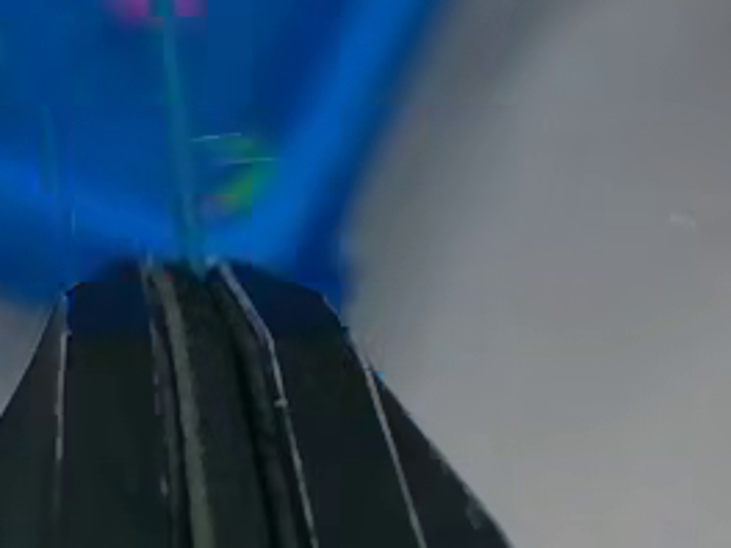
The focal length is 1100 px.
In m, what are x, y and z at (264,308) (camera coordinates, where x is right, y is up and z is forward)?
(-0.007, -0.002, 0.075)

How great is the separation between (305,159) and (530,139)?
112mm

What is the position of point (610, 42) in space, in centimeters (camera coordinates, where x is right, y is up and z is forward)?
(6.9, 6.6, 32.6)

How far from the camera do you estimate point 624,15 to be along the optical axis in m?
0.331

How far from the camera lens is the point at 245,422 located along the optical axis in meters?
0.068

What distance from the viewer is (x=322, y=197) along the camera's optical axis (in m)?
0.214

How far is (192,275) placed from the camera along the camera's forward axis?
8.0 cm

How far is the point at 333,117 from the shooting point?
8.53 inches

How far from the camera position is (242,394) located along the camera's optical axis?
0.227 feet

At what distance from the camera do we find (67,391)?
66 mm

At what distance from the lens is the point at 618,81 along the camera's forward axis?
31.9cm

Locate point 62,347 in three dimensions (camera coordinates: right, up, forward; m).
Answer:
(-0.020, -0.005, 0.069)

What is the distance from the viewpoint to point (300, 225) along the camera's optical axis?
0.680 feet
